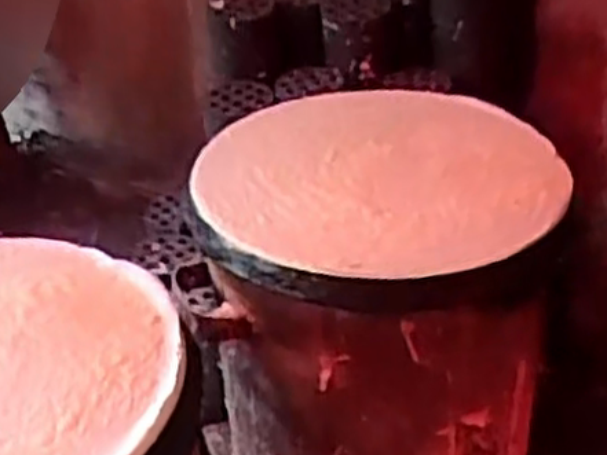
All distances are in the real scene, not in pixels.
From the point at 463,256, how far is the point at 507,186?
0.134 meters

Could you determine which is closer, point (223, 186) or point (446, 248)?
point (446, 248)

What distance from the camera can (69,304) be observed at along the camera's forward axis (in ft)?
2.805

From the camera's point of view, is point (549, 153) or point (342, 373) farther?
point (549, 153)

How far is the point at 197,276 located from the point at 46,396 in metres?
0.314

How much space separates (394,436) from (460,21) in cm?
76.3

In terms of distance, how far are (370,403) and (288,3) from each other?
33.07 inches

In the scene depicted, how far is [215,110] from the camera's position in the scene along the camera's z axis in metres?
1.544

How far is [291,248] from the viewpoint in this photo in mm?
890

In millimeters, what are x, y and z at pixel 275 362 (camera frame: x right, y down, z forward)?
(-27, 134, 960)

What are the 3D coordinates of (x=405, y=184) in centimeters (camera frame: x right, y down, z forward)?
(10.2, -4.2, 97.2)

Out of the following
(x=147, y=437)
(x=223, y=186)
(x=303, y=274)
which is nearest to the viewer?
(x=147, y=437)

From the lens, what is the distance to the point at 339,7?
159.1 centimetres

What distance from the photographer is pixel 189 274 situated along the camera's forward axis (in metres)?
1.026

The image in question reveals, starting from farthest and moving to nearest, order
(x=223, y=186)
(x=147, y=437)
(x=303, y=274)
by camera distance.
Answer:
(x=223, y=186)
(x=303, y=274)
(x=147, y=437)

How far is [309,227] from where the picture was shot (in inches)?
35.93

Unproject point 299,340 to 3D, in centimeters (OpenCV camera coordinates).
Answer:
(-0.4, 10.7, 91.4)

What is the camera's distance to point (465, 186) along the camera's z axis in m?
0.972

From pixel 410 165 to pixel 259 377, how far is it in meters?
0.270

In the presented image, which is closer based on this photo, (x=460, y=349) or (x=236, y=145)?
(x=460, y=349)

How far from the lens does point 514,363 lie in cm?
100.9

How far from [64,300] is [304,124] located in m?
0.360

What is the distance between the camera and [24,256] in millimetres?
909
